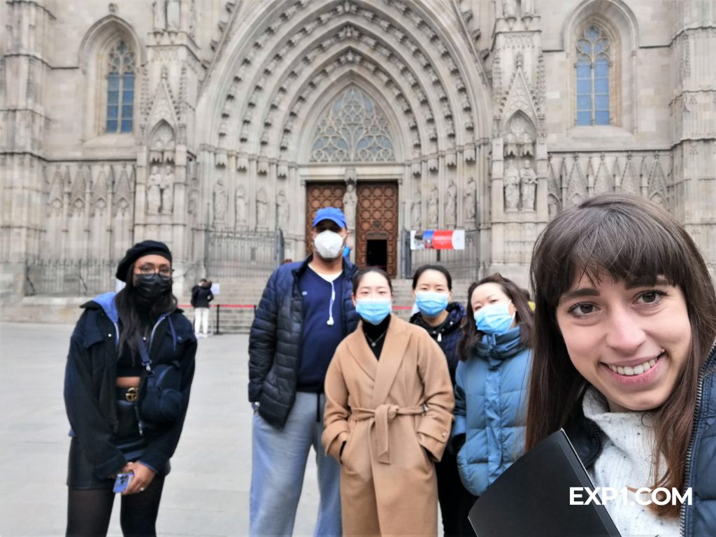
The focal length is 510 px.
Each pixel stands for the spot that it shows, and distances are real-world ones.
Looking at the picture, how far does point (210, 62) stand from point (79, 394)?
18099 millimetres

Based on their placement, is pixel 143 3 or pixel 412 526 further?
pixel 143 3

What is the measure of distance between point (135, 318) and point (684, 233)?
247 centimetres

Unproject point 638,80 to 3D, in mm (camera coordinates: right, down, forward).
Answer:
(9572, -6441, 17375)

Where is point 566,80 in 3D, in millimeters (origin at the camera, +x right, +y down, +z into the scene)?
(7301, -6567, 17781)

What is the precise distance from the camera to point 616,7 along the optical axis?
17578 millimetres

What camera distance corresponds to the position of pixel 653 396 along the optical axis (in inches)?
36.5

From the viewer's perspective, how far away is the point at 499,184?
16.0m

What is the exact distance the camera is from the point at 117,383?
8.38 ft

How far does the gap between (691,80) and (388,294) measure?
17.7m

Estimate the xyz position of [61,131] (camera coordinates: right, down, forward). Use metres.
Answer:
(-11.09, -5.11, 18.98)

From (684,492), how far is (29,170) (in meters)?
21.4

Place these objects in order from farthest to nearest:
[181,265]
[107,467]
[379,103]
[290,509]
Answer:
1. [379,103]
2. [181,265]
3. [290,509]
4. [107,467]

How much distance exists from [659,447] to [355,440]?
6.29 feet

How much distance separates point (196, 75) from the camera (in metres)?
17.8

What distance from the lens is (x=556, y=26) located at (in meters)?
17.7

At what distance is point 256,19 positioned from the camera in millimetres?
17984

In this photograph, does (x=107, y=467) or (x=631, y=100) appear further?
(x=631, y=100)

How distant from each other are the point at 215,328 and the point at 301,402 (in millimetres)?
11824

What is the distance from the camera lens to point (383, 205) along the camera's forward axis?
20.0 meters

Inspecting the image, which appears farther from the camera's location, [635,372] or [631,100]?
[631,100]

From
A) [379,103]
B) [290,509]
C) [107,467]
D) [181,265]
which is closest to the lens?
[107,467]

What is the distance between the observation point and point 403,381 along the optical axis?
271 cm
